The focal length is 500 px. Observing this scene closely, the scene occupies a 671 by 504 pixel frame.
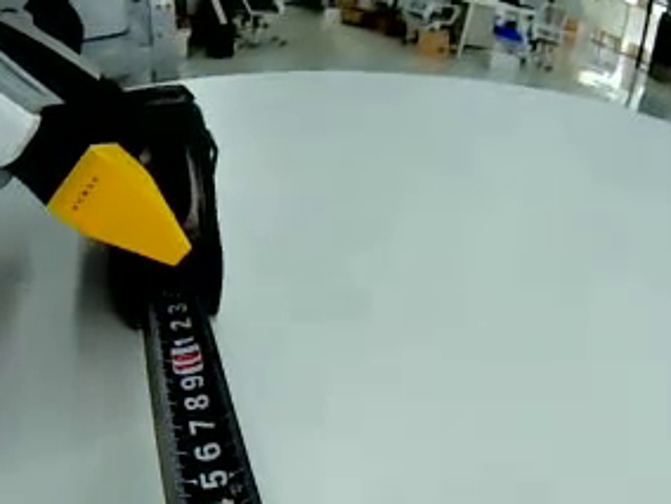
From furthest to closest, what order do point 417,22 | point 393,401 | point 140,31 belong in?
1. point 417,22
2. point 140,31
3. point 393,401

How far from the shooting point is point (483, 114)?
1.621 ft

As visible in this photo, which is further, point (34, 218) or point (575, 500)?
point (34, 218)

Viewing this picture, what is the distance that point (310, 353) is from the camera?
0.19 meters

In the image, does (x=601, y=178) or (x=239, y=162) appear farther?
(x=601, y=178)

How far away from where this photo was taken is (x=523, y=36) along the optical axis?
4252mm

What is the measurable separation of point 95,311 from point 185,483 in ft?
0.35

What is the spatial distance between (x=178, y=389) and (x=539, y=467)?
0.423ft

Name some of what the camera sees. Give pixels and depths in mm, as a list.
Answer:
- black tape blade (213,472): 125 mm

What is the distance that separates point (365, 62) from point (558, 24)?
2.52m

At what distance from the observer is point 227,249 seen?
241 mm

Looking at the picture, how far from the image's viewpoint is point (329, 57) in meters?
3.72

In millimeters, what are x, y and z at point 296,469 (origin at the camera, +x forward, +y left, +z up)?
(146, 11, -68)

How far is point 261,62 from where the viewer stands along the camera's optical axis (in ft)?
11.39

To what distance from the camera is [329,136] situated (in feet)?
1.25

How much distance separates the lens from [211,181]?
17.8cm

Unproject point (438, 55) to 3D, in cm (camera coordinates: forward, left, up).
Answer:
(421.2, -95.1, 178.3)

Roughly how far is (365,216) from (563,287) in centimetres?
11.6
